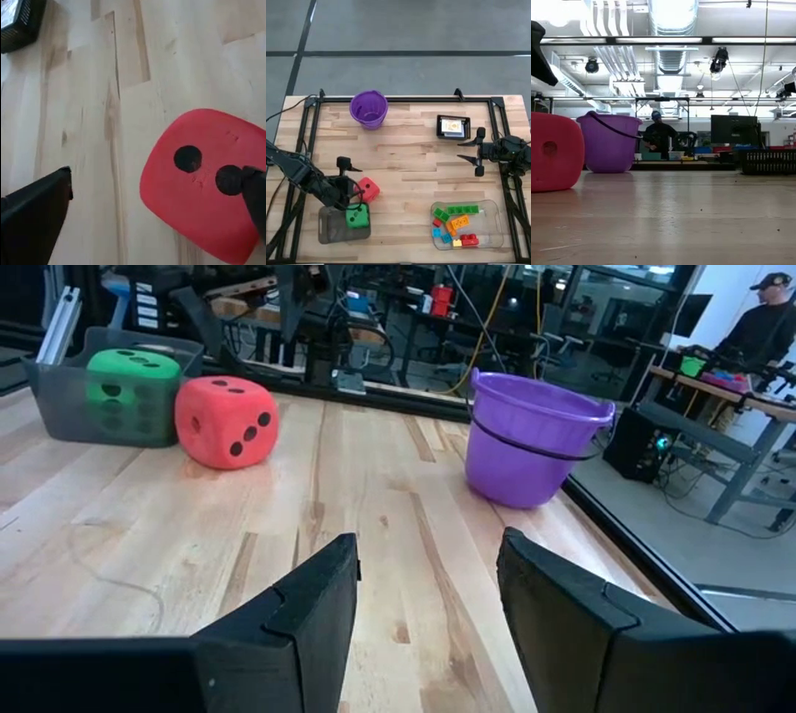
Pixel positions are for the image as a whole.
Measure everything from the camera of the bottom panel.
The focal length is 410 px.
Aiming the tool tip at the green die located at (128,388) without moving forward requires 28cm left and 0cm up.
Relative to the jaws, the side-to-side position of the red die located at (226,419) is 18cm left.
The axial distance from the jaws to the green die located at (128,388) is 32cm.
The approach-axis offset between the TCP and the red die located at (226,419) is 31cm.
